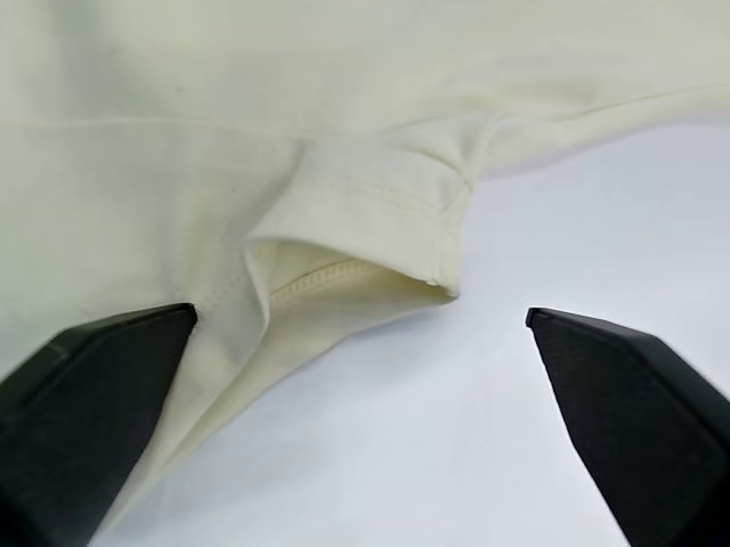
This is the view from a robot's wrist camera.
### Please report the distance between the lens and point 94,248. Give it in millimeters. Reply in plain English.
Point 94,248 has a depth from the camera of 95 mm.

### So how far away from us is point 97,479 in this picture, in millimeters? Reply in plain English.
Point 97,479 lies at roughly 65 mm from the camera.

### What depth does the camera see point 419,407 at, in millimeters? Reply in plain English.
The distance between the camera and point 419,407 comes out to 119 mm.

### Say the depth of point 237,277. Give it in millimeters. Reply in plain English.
The image puts point 237,277 at a depth of 102 mm.

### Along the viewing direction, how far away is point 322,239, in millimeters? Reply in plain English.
From the lens, point 322,239 is about 97 mm away.

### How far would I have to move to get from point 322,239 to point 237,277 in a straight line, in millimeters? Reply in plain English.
In the real scene, point 322,239 and point 237,277 are separated by 28 mm, point to point.

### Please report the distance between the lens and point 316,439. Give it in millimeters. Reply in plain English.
From the viewpoint of this photo, point 316,439 is 107 mm away.

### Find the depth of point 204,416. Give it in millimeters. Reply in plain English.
The estimated depth of point 204,416 from the camera is 96 mm.

